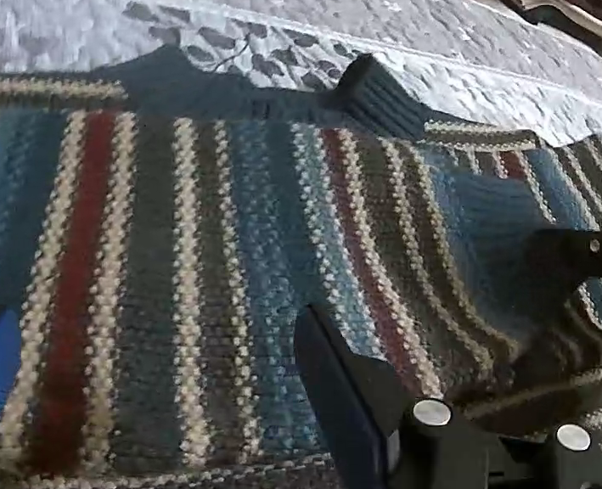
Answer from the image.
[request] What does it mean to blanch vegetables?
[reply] Boil them briefly, then cool them in ice water
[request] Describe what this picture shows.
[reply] A striped knitted garment in blue, cream, red and dark tones lies spread out on a patterned cloth, with parts of a black gripper in the foreground.
[request] Point (161, 220) is how far from the camera? No need to be exact.
[reply] About 19 cm.
[request] From this vantage point, how far off is the spot at (489, 205)? No need to be exact.
[reply] About 27 cm.
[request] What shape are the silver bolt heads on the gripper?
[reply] They are round.
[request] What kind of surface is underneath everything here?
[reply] A pale cloth with a grey leaf-like pattern
[request] How far from the camera would you say the knitted sweater at (114, 234) is? No need to be exact.
[reply] About 18 cm.
